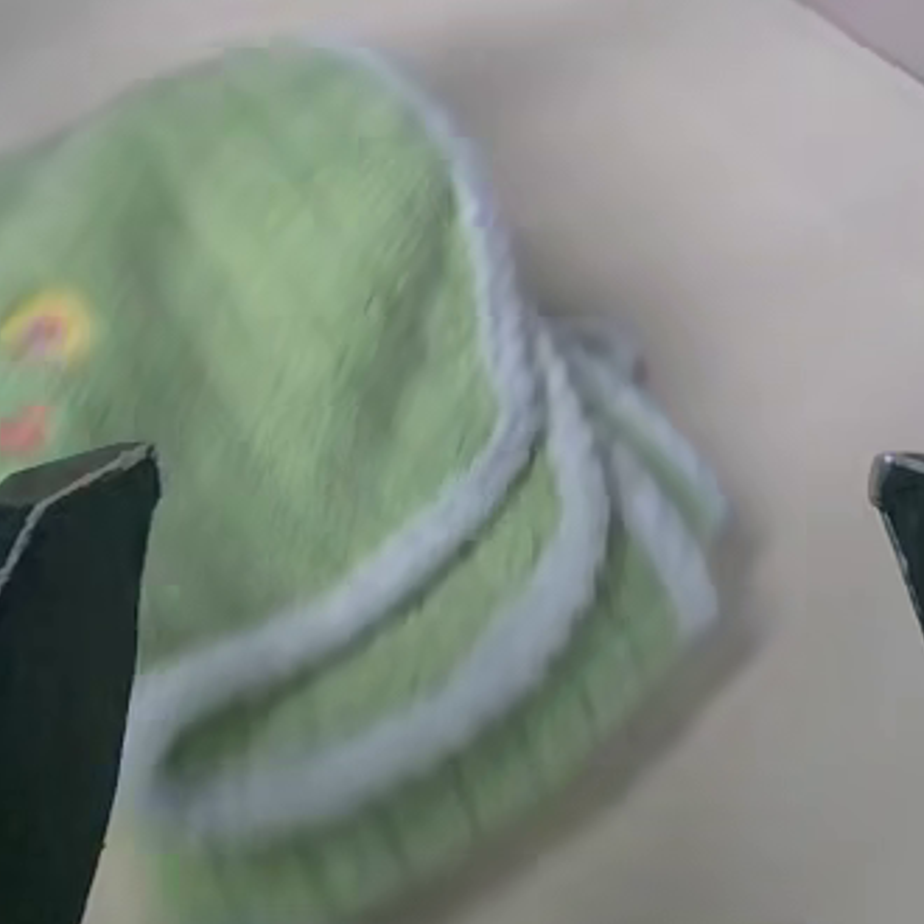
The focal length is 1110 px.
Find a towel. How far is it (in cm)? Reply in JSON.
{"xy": [427, 572], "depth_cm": 17.6}
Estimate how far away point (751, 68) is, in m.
0.294
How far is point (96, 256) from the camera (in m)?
0.195
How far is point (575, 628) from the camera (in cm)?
17.9
